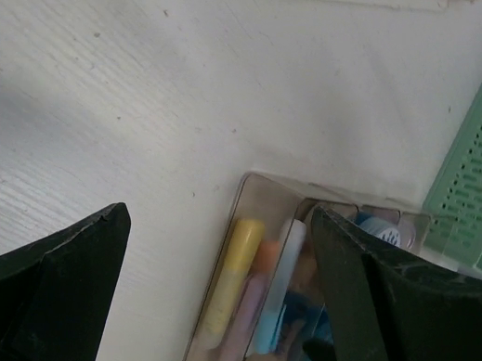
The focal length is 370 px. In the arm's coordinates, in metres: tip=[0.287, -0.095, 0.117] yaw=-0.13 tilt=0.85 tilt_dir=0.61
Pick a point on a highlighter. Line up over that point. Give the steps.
Highlighter: at (248, 234)
Spot straight below the gripper: (118, 154)
Gap right in the picture ≈ 0.087 m
Gap up in the picture ≈ -0.076 m
Picture right, in the arm's axes = (cos(yaw), sin(yaw)) = (cos(-0.13), sin(-0.13)) = (0.992, -0.130)
Picture up, in the arm's axes = (-sin(yaw), cos(yaw)) = (0.130, 0.992)
Move = gap right × picture right + gap up × picture up = 0.087 × (0.992, -0.130) + (-0.076) × (0.130, 0.992) = (0.076, -0.087) m
New position = tip + move = (0.287, -0.095) + (0.076, -0.087) = (0.363, -0.182) m
Length of the move = √(0.076² + (-0.087)²) = 0.116 m
Lined up before the move (within 0.02 m)? 0.116 ≥ 0.02, so no
